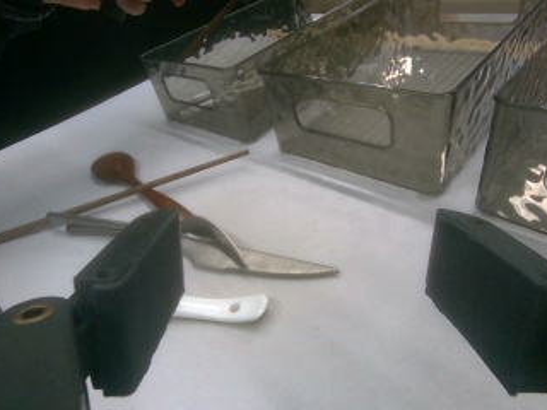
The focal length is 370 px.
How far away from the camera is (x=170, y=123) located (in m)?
0.44

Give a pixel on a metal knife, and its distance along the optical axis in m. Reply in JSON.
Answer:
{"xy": [277, 262], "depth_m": 0.237}

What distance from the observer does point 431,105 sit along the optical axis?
0.707ft

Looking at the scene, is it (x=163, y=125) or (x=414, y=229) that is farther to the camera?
(x=163, y=125)

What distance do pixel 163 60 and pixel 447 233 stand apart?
0.36 meters

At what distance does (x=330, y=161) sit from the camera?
30.3 centimetres

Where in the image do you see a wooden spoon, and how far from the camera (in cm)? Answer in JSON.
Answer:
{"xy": [115, 168], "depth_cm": 36.4}

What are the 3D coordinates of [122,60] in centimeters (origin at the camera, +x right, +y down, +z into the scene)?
(-43.2, -41.3, 105.5)

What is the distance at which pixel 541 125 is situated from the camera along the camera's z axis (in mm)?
179

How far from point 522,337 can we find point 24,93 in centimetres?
122.4

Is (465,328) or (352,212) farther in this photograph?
(352,212)

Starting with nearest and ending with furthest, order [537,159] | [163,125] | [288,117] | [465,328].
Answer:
[465,328] → [537,159] → [288,117] → [163,125]

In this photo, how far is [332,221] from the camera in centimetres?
26.0

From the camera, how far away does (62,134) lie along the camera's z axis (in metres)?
0.48

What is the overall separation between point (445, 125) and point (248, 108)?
181mm

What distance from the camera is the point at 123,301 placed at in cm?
6.4

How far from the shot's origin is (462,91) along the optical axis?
0.21 metres

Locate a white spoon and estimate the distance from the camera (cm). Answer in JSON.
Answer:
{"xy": [217, 308], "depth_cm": 21.6}

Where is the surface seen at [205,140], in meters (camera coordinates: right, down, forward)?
(-0.071, -0.067, 0.389)

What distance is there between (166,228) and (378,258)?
0.17m
